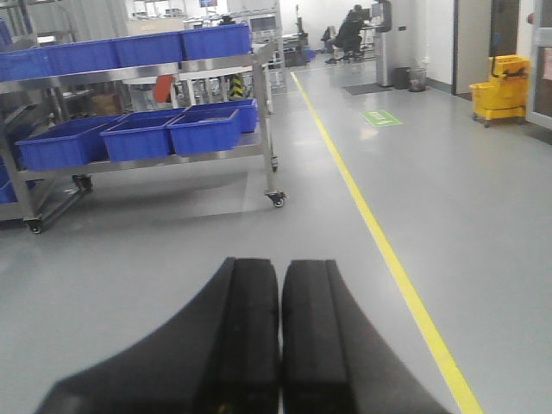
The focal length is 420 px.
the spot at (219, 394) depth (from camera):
7 cm
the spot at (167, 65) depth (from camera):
213 cm
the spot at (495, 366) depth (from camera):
127 cm
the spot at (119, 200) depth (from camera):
298 cm
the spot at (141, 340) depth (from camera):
8 cm
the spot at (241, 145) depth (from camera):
244 cm
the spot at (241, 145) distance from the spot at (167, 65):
60 cm
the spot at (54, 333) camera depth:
164 cm
